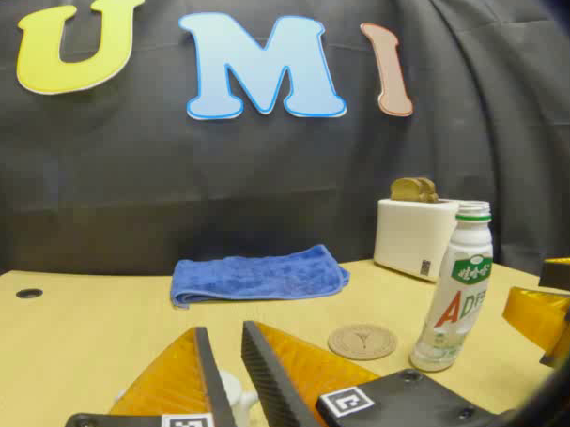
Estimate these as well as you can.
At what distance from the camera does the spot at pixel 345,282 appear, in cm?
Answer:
Depth: 58.2 cm.
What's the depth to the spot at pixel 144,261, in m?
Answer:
The depth is 0.615 m.
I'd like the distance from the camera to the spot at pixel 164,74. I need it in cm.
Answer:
Looks like 57.2 cm.
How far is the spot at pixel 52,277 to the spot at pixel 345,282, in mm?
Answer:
~660 mm
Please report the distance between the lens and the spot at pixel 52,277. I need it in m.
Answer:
I'd estimate 0.527 m.
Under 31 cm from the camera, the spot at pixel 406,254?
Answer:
Nope
